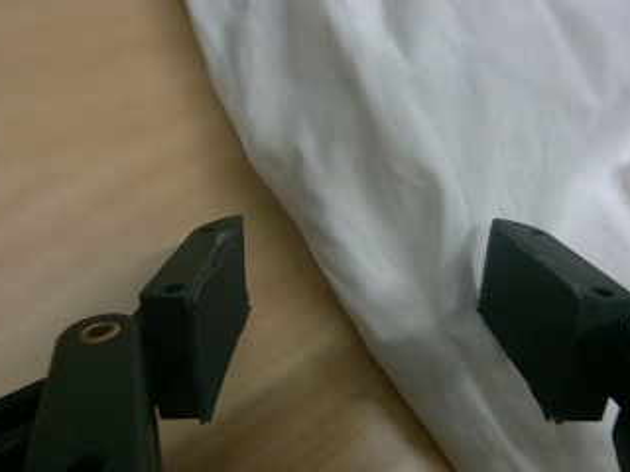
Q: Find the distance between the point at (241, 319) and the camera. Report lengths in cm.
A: 9.9 centimetres
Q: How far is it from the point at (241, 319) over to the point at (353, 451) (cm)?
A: 4.4 centimetres
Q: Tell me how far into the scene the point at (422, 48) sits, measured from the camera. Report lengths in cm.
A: 13.3 centimetres
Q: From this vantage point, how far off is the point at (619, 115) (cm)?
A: 16.4 centimetres
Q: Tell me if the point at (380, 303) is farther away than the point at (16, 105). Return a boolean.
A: false
